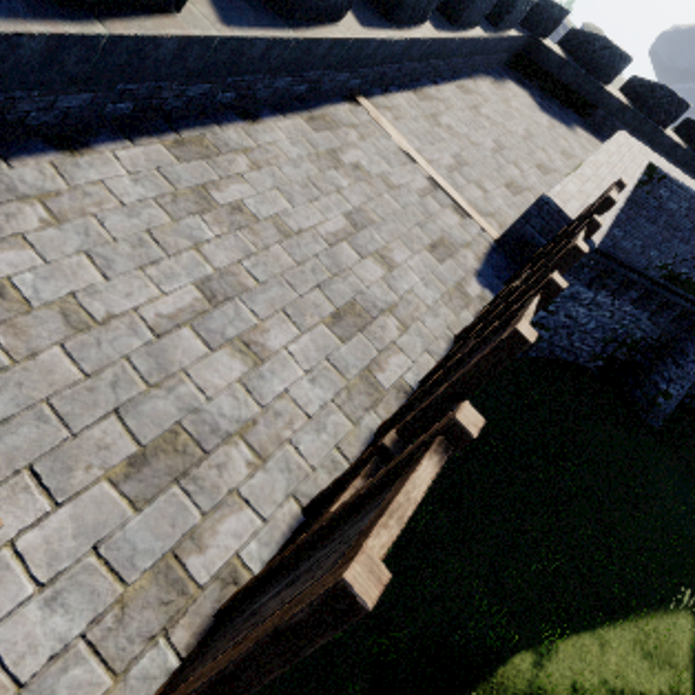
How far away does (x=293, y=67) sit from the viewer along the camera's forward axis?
25.2ft

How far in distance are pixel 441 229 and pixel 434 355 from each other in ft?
7.98

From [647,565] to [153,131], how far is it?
17.1 metres

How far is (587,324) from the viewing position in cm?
2116

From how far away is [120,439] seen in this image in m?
4.48

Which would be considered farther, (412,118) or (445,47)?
(445,47)

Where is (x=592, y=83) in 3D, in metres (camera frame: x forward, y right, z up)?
(18.32, 6.79, 7.33)

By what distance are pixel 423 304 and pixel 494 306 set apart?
2.85 feet

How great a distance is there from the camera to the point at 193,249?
19.2 ft

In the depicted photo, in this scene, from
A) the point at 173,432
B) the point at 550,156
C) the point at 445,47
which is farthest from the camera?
the point at 550,156

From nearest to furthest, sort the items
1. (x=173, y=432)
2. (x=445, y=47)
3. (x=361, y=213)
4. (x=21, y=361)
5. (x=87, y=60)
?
1. (x=21, y=361)
2. (x=173, y=432)
3. (x=87, y=60)
4. (x=361, y=213)
5. (x=445, y=47)

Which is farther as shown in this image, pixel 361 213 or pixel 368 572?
pixel 361 213

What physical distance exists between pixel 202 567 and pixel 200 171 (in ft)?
11.8

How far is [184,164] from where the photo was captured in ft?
21.0

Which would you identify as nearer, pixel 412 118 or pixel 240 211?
pixel 240 211

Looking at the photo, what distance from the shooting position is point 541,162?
13.8 m

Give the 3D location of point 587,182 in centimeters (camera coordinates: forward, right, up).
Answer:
(1083, 383, 265)

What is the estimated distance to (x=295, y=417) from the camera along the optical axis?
5.47 metres

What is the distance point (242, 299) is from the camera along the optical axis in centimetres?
586

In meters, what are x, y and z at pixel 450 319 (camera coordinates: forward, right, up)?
(7.67, 1.12, 0.34)

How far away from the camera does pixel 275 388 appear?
18.0 feet

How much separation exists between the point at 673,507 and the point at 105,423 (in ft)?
66.6

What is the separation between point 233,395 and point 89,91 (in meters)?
2.65
